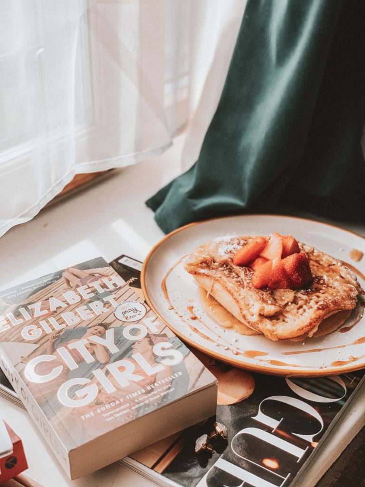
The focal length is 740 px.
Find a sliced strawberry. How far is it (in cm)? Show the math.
Pixel: (298, 270)
Opposite edges: (292, 254), (302, 287)
Size in pixels = √((302 - 292)² + (287 - 254)²) = 34 px
Actual size ≈ 3.2 cm
Distance from the camera = focal length · actual size / size in pixels = 740 · 3.2 / 34 = 69.6 cm
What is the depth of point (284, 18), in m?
0.769
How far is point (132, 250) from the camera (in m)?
0.795
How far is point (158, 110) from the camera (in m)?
0.877
